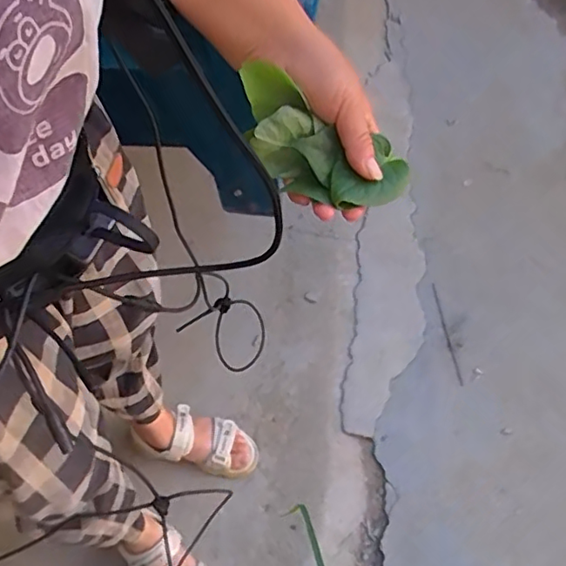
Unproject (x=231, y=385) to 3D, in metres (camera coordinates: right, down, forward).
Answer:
(-0.105, 0.207, 1.173)

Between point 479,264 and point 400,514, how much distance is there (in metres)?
0.578

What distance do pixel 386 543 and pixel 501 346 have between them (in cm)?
45.7

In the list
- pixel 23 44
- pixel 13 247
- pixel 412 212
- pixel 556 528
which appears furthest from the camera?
pixel 412 212

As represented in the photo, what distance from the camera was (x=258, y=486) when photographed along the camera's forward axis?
1.088 metres

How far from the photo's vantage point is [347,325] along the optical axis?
124.7 cm

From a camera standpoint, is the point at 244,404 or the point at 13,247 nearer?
the point at 13,247

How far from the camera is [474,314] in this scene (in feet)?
4.050

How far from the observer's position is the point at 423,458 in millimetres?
1087

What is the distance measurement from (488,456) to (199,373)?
0.576 m

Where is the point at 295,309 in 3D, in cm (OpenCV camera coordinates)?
(2.8, 5.8, 127.4)

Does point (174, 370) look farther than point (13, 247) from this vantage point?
Yes

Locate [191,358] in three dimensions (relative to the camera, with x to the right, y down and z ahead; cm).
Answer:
(-18.6, 15.2, 117.2)

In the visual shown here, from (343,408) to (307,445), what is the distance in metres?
0.100

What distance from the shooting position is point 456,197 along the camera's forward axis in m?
1.485

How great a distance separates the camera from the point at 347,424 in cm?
112.9

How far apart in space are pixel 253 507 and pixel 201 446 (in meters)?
0.146

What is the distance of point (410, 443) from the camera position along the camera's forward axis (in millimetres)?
1103

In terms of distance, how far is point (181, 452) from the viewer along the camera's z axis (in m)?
1.044

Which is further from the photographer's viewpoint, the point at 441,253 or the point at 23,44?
the point at 441,253

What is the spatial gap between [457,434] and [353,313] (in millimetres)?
328

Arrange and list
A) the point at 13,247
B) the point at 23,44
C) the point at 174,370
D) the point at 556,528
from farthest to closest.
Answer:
1. the point at 174,370
2. the point at 556,528
3. the point at 13,247
4. the point at 23,44

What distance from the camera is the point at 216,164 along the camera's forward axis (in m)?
0.823
